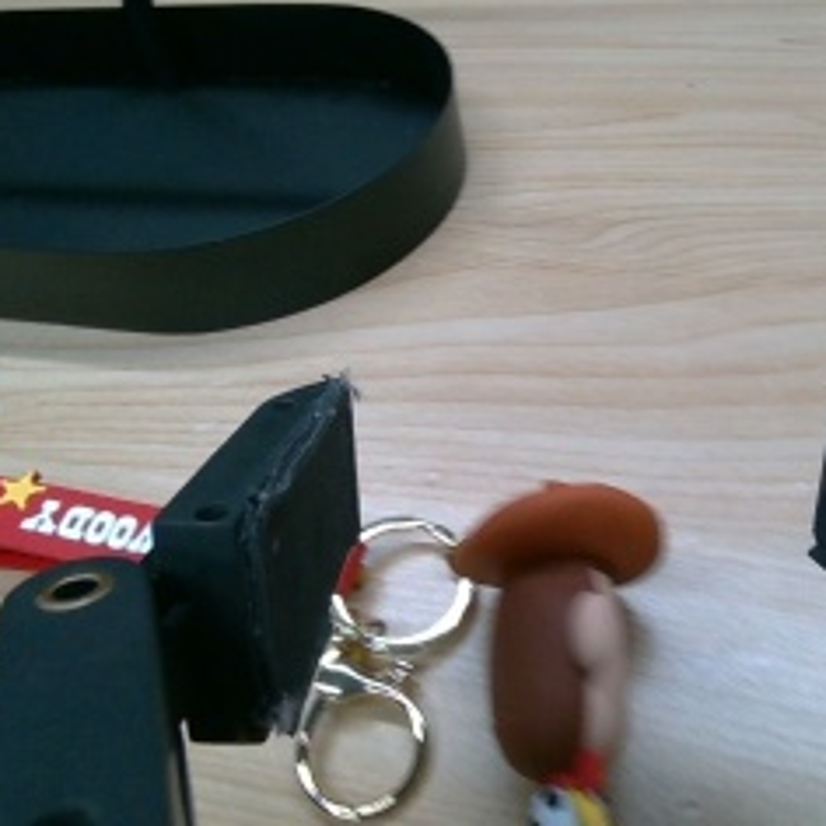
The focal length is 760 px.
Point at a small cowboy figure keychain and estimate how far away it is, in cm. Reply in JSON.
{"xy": [568, 540], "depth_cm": 12.8}
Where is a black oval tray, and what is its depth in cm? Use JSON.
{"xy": [159, 169], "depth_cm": 28.0}
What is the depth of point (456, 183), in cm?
24.9
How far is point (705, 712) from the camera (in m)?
0.136
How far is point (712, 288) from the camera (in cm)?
21.2
